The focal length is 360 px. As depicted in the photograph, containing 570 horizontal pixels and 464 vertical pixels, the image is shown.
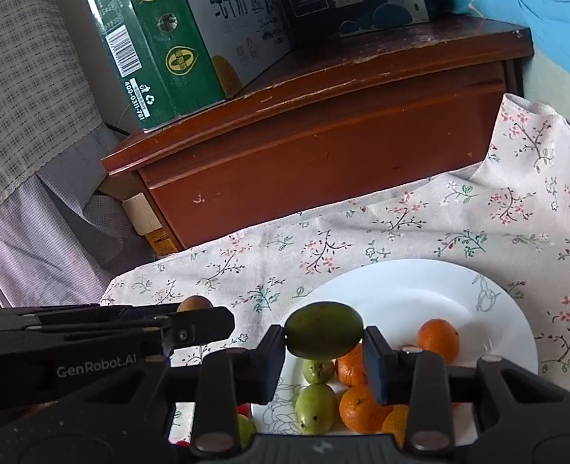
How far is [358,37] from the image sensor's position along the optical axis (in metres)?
0.481

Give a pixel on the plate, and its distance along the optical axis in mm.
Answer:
(425, 283), 284 mm

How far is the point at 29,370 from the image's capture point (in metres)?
0.095

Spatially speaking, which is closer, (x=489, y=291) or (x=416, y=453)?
(x=416, y=453)

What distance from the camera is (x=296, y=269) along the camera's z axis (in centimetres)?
37.8

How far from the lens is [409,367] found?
0.093 meters

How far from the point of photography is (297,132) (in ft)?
1.234

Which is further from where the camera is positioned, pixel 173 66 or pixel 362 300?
pixel 173 66

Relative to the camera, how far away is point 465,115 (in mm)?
343

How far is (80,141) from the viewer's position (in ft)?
1.992

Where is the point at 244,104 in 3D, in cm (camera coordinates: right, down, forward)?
(-4.2, -12.6, 34.7)

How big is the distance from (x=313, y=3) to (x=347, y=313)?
0.542m

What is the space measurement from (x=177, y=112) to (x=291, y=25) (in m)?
0.317

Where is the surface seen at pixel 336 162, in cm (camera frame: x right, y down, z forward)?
(5.5, -7.6, 39.5)

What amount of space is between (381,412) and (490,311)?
0.113 m

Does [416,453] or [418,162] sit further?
[418,162]

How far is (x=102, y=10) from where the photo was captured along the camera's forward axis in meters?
0.304

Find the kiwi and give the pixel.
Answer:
(195,304)

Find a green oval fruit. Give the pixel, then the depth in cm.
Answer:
(324, 330), 13.9 cm

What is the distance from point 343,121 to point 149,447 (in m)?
0.356
